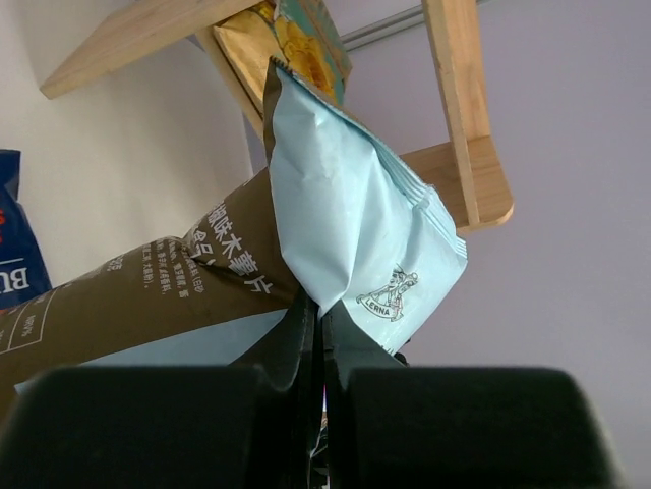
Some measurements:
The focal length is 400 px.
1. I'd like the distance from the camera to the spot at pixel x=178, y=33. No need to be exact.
38 cm
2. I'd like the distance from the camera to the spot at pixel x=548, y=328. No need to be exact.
75 cm
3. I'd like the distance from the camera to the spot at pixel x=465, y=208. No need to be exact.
59 cm
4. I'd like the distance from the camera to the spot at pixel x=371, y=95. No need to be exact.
87 cm
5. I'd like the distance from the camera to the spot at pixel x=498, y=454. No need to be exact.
3 cm
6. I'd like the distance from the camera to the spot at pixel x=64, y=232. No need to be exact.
43 cm
